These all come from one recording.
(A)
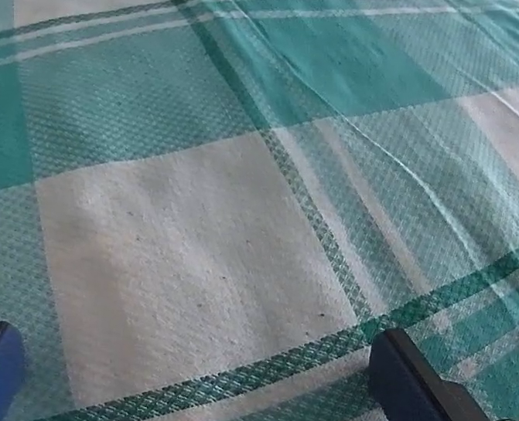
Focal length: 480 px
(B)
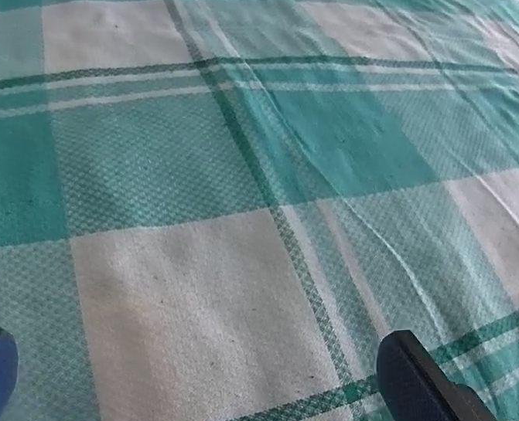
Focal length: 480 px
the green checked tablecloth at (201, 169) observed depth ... 7.8 inches.
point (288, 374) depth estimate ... 5.9 inches.
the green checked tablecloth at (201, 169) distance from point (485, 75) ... 10.0 inches.
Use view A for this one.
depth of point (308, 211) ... 5.8 inches.
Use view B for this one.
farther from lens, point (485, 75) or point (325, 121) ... Point (485, 75).
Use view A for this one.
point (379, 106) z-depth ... 7.4 inches.
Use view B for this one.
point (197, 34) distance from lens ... 10.3 inches.
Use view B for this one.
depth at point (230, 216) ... 7.3 inches.
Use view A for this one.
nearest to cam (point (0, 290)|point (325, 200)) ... Point (0, 290).
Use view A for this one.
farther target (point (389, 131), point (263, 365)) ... Point (389, 131).
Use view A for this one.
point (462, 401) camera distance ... 3.3 inches.
